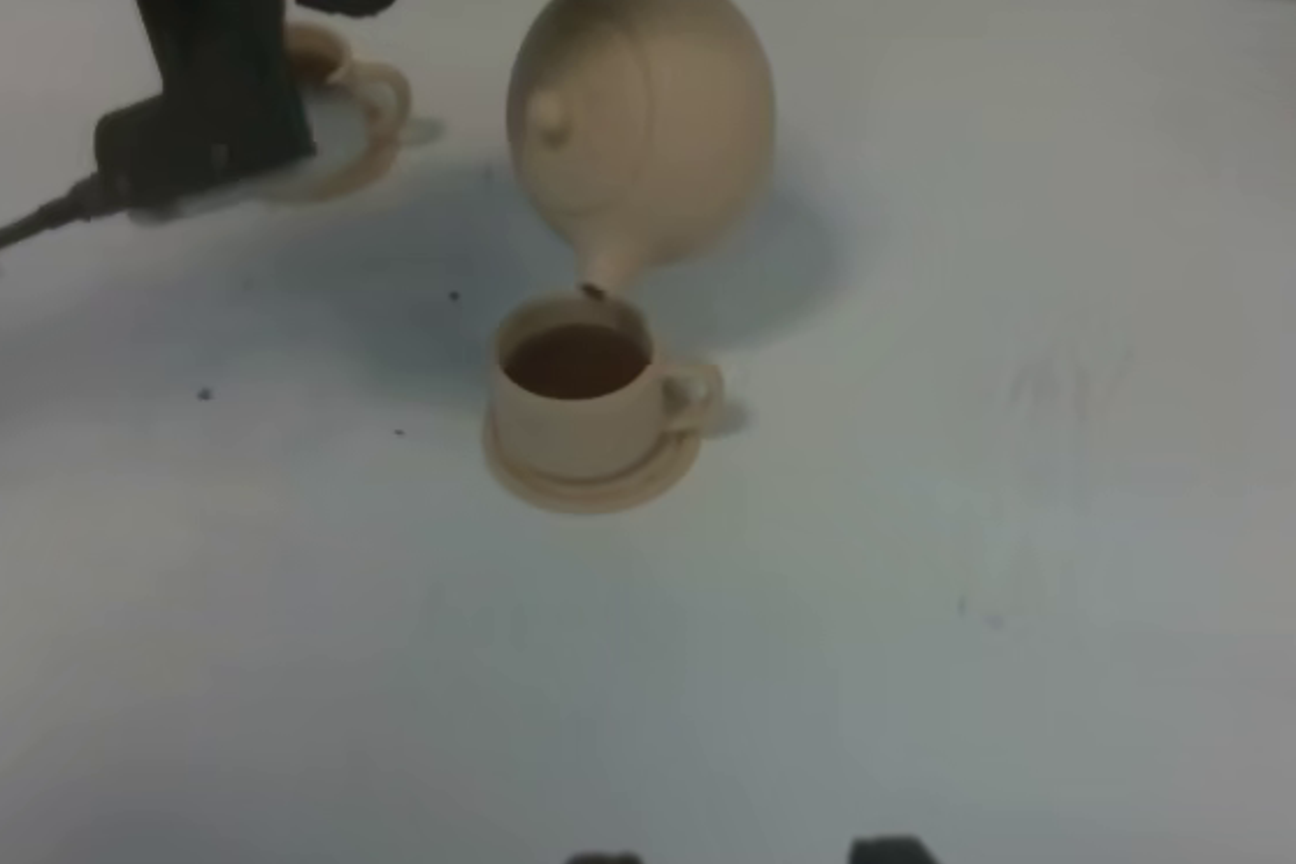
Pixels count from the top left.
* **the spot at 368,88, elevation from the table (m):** 0.020
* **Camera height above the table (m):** 0.345
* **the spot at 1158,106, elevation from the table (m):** 0.000
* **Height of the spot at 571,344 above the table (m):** 0.032
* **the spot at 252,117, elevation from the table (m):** 0.117
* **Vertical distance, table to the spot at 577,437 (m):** 0.031
